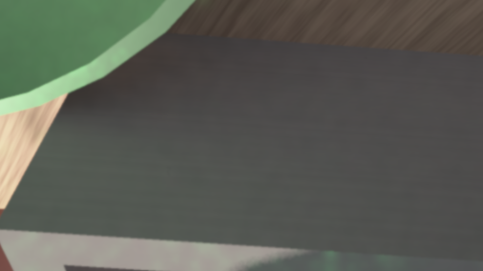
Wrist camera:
- I'm aiming for the spot at pixel 276,5: left or right from here? Return JSON.
- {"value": "right"}
- Tell me whether the jaws would still fall short of the spot at pixel 276,5 once pushed 0.03 meters along their axis. Return JSON.
- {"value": false}
